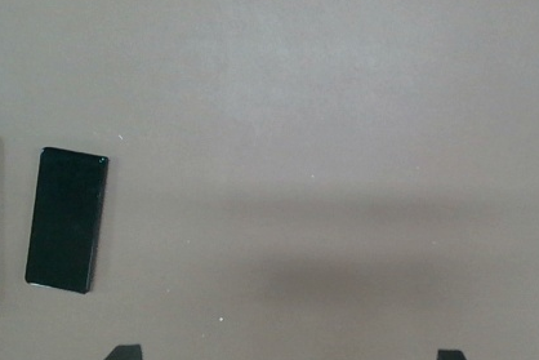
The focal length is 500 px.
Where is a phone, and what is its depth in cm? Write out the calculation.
Location: (71, 176)
Opposite edges: (57, 286), (75, 152)
Apparent size = √((75 − 57)² + (286 − 152)²) = 135 px
Real size ≈ 15.4 cm
Depth = focal length × real size ÷ apparent size = 500 × 15.4 ÷ 135 = 57.0 cm
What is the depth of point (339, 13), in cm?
53.3
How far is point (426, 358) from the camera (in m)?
0.580
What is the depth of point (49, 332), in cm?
57.7
